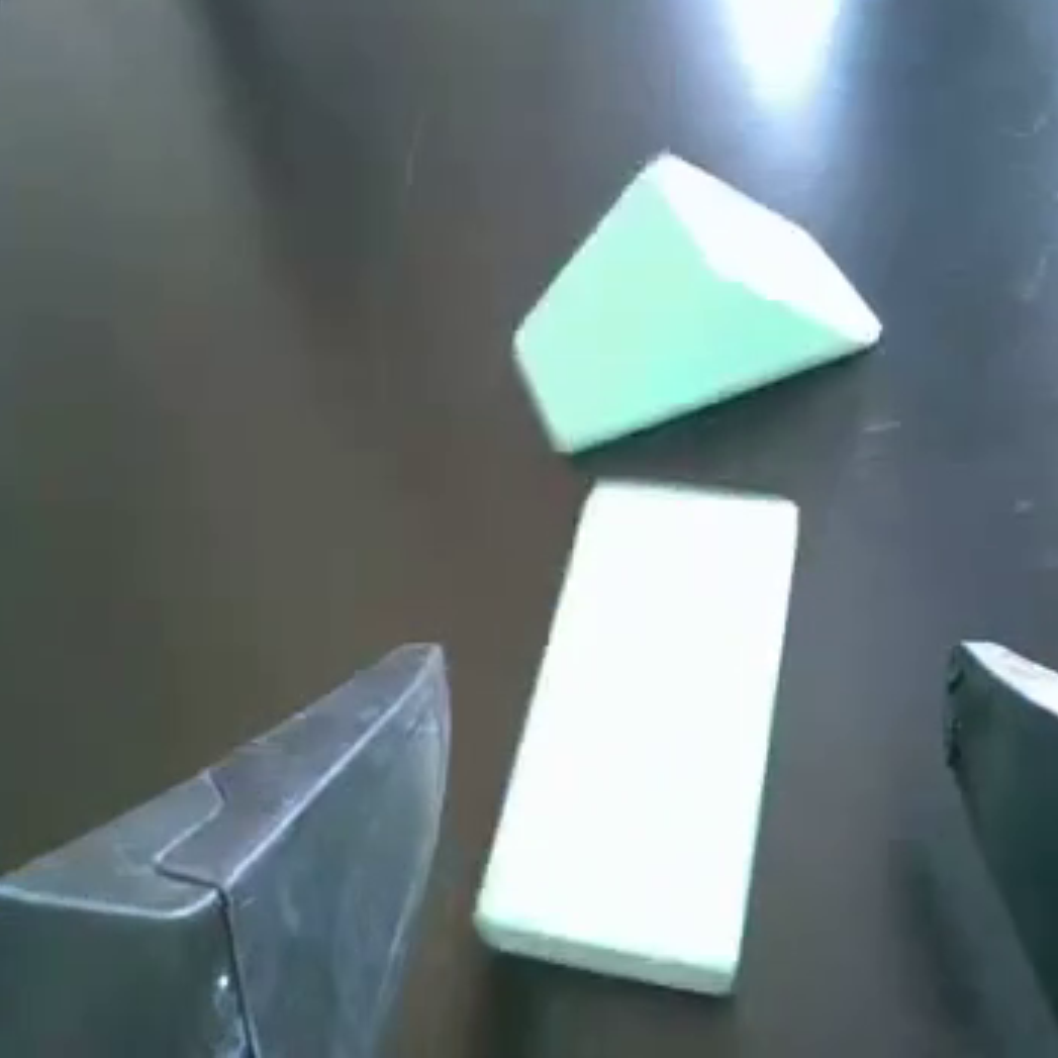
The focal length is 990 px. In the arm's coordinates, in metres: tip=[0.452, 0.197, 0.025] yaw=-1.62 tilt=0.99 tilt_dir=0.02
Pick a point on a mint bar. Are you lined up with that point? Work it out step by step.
Mint bar: pixel (647, 723)
Spot straight below the gripper: (714, 740)
Gap right in the picture ≈ -0.008 m
Gap up in the picture ≈ 0.003 m
Picture right, in the arm's axes = (cos(yaw), sin(yaw)) = (cos(-1.62), sin(-1.62)) = (-0.049, -0.999)
Picture up, in the arm's axes = (-sin(yaw), cos(yaw)) = (0.999, -0.049)
Move = gap right × picture right + gap up × picture up = -0.008 × (-0.049, -0.999) + 0.003 × (0.999, -0.049) = (0.003, 0.008) m
Target = tip + move = (0.452, 0.197) + (0.003, 0.008) = (0.455, 0.205) m
Length of the move = √(0.003² + 0.008²) = 0.009 m
Lined up (within 0.02 m)? 0.009 < 0.02, so yes
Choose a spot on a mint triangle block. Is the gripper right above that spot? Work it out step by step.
Mint triangle block: pixel (686, 301)
Spot straight below the gripper: (714, 740)
Gap right in the picture ≈ 0.001 m
Gap up in the picture ≈ 0.070 m
Picture right, in the arm's axes = (cos(yaw), sin(yaw)) = (cos(-1.62), sin(-1.62)) = (-0.049, -0.999)
Picture up, in the arm's axes = (-sin(yaw), cos(yaw)) = (0.999, -0.049)
Move = gap right × picture right + gap up × picture up = 0.001 × (-0.049, -0.999) + 0.070 × (0.999, -0.049) = (0.070, -0.004) m
Target = tip + move = (0.452, 0.197) + (0.070, -0.004) = (0.522, 0.193) m
Length of the move = √(0.070² + (-0.004)²) = 0.070 m
Lined up (within 0.02 m)? 0.070 ≥ 0.02, so no
